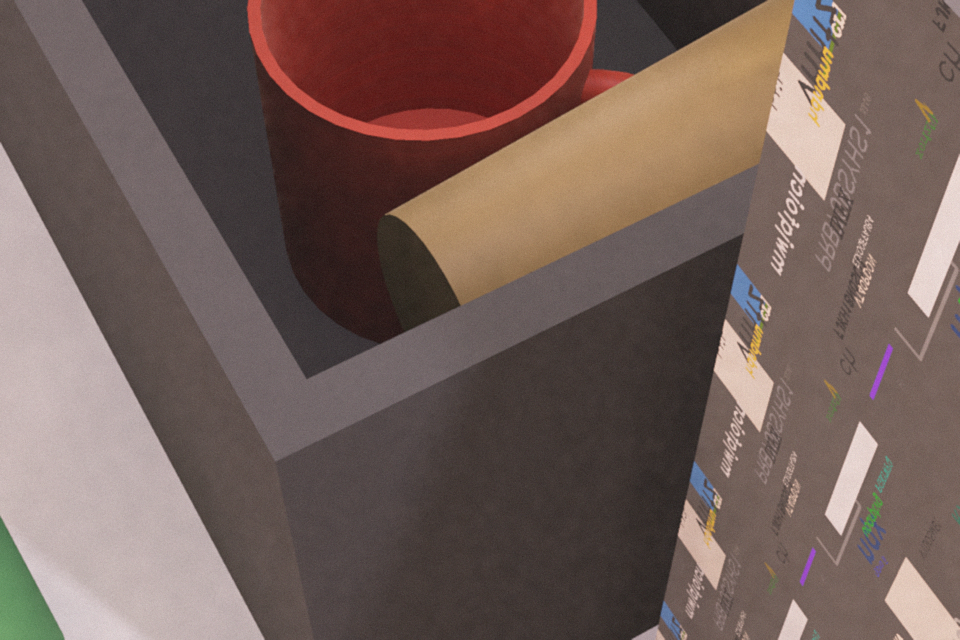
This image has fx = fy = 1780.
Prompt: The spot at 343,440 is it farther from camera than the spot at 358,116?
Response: No

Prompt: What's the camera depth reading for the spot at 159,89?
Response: Approximately 52.6 centimetres

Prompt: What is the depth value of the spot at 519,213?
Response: Approximately 35.6 centimetres

